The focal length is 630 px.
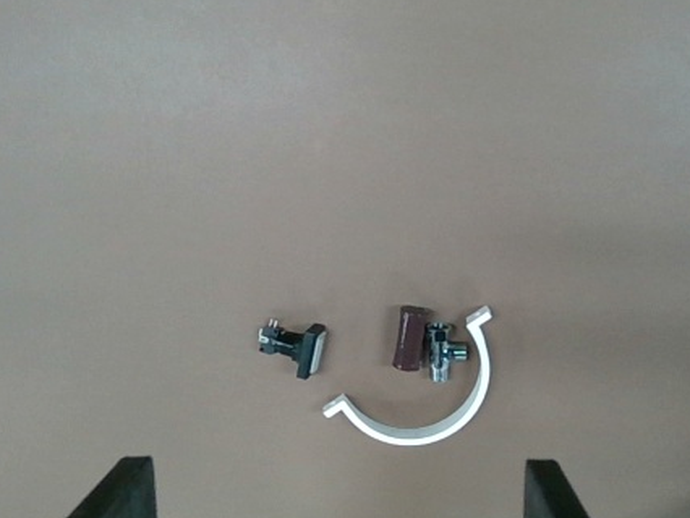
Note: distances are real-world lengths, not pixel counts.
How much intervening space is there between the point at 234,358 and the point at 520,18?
0.44 meters

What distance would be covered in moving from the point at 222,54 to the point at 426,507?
1.688 feet

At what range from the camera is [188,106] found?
618 mm

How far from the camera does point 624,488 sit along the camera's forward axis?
0.65 m

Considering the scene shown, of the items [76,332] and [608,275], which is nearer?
[608,275]

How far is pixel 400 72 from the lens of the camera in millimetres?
594

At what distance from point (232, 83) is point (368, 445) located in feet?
1.30

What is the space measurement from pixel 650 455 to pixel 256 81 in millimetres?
558

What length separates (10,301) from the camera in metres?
0.67

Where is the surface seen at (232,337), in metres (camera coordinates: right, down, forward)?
(-0.116, 0.082, 0.659)

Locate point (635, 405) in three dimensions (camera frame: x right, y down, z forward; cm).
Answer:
(30.3, 15.3, 63.5)

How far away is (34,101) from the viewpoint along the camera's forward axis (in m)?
0.63

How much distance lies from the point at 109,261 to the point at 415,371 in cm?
33.4

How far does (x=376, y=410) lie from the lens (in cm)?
66.0

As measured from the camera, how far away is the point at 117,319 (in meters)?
0.67

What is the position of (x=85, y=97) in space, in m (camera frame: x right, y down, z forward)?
(-0.253, -0.157, 0.625)

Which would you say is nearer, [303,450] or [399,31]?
[399,31]

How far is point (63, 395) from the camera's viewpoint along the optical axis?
68.7 cm

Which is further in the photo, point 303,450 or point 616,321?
point 303,450

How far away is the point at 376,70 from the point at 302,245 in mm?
185

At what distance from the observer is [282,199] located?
0.63m
